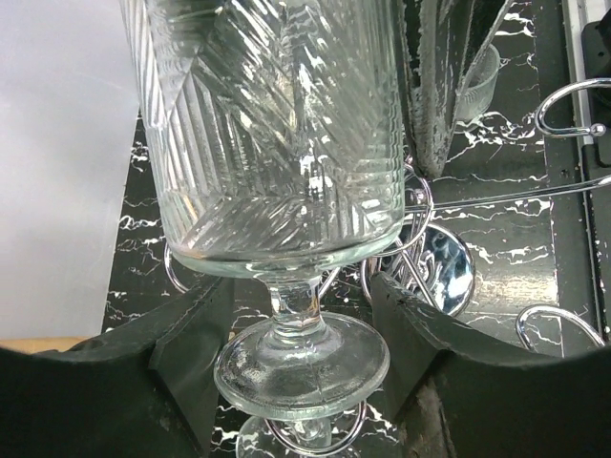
Out of the spot at pixel (222, 365) and the spot at pixel (441, 366), which one is the farther away?
=> spot at pixel (222, 365)
What is the distance between the camera and the spot at pixel (308, 18) in cm? Digits only.
=> 7.4
Which is farther out, the spot at pixel (350, 243) or the spot at pixel (31, 150)?
=> spot at pixel (31, 150)
